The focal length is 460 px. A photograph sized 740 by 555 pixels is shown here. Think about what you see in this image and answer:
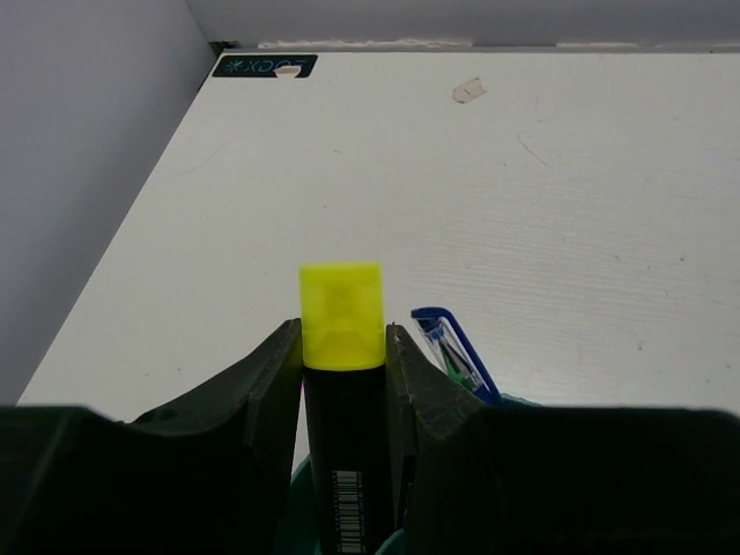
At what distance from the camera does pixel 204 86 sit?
0.46m

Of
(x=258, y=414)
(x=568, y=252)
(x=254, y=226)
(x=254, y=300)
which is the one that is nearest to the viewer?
(x=258, y=414)

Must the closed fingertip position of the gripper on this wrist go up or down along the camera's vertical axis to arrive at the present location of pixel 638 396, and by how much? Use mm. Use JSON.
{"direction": "down", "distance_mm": 46}

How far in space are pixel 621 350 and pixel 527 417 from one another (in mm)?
265

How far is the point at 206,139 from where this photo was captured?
0.42 metres

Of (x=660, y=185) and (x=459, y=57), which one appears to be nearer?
(x=660, y=185)

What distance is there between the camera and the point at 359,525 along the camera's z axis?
0.435 feet

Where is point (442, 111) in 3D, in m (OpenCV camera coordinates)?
(0.068, -0.143, 0.380)

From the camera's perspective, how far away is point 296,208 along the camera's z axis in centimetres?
35.9

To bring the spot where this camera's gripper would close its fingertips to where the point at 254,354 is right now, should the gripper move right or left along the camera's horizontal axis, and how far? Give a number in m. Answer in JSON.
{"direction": "left", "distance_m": 0.021}

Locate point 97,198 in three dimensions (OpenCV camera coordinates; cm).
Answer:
(-23.6, -7.5, 40.4)

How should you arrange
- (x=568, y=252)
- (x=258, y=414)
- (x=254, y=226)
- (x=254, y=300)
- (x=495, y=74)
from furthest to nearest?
(x=495, y=74)
(x=254, y=226)
(x=254, y=300)
(x=568, y=252)
(x=258, y=414)

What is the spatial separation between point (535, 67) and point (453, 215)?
0.17m

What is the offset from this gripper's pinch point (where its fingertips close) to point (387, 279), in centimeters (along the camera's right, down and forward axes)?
(2.4, -1.9, 16.2)

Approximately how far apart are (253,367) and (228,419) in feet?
0.10

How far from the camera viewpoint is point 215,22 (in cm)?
49.4

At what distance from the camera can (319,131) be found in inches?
15.63

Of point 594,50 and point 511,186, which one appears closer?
point 511,186

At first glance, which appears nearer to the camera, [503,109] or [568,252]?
[568,252]

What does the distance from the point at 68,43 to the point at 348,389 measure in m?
0.40

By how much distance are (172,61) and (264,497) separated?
0.49 m

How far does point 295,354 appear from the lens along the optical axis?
0.438 feet

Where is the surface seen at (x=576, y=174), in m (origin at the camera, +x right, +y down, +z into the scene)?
(0.155, -0.077, 0.324)

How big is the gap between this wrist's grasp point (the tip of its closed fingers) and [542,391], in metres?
0.16

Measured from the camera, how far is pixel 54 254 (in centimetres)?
37.2

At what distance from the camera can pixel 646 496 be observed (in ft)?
0.10

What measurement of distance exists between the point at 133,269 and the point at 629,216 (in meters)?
0.37
